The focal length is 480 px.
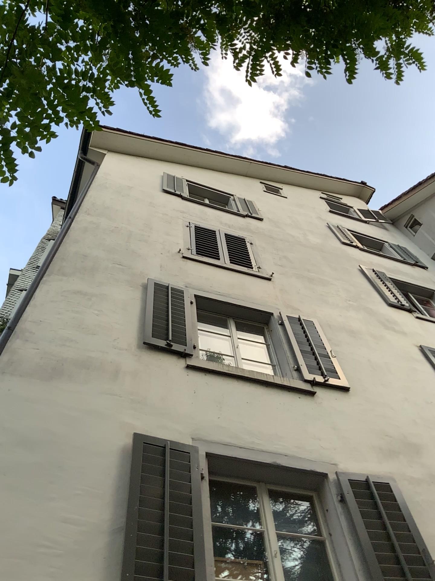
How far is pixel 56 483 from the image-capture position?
325 cm

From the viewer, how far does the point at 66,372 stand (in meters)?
4.16

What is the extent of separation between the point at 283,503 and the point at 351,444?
86 cm

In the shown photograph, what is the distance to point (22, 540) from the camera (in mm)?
2885

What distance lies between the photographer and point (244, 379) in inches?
193

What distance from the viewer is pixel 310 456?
422cm

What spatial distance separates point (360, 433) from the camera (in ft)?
15.5

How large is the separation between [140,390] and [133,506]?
1.17 metres

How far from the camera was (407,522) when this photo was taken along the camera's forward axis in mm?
3920

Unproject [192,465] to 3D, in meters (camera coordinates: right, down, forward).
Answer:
(-0.19, 1.32, 3.65)

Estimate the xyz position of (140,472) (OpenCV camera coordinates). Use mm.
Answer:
(-558, 1308, 3475)

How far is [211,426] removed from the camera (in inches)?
164

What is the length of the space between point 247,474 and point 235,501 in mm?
280

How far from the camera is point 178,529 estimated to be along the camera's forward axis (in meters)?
3.18

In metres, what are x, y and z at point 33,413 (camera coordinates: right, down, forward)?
(-1.40, 0.94, 3.69)
